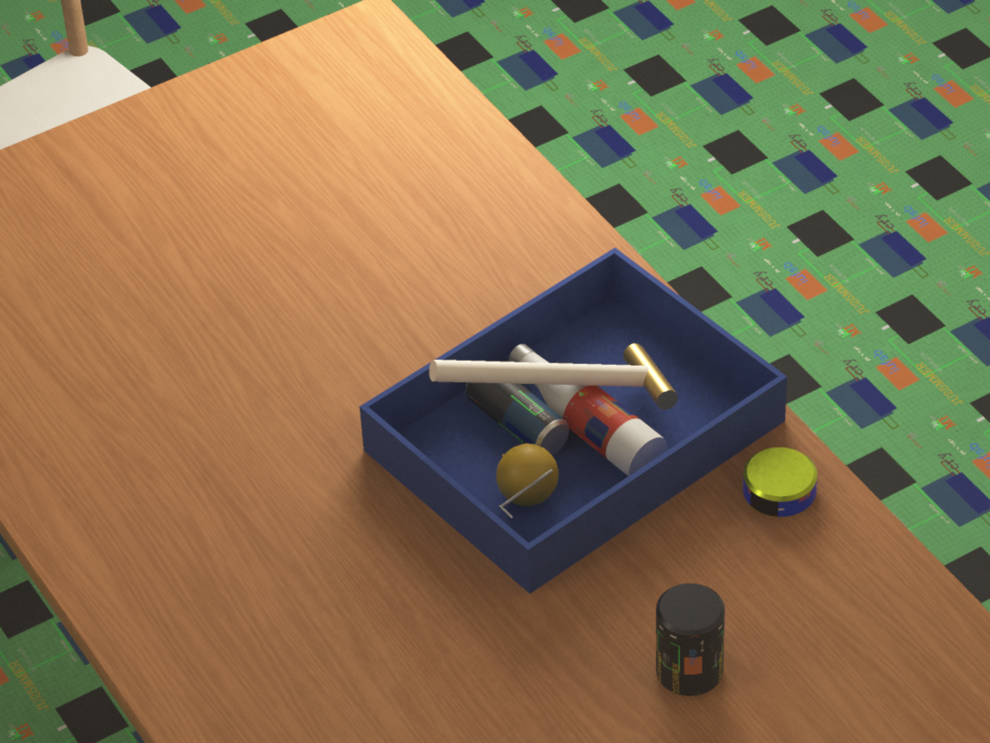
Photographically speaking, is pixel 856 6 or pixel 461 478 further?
pixel 856 6

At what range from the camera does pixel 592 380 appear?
3.631m

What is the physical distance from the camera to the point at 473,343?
145.41 inches

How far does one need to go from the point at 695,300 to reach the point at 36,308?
1325mm

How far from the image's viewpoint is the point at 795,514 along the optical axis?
357.2 cm

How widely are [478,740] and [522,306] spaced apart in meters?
0.601

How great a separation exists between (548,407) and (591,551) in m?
0.196

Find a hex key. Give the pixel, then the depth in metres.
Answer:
[521, 492], 3.542 metres

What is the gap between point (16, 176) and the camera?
13.255 feet

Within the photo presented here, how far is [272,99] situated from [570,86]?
1.182 meters

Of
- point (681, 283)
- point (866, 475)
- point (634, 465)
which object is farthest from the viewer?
point (681, 283)

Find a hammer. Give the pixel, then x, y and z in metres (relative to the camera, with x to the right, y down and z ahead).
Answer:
(564, 374), at (0.081, 0.003, 3.614)

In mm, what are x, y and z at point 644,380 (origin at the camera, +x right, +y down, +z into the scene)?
(176, 11, 3653)

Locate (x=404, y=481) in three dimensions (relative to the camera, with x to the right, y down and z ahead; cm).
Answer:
(-10.5, 12.8, 362.5)

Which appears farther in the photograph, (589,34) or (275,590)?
(589,34)

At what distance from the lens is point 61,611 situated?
138.46 inches

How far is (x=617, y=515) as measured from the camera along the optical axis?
139.49 inches

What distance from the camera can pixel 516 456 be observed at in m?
3.558

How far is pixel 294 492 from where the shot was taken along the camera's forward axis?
3630 millimetres
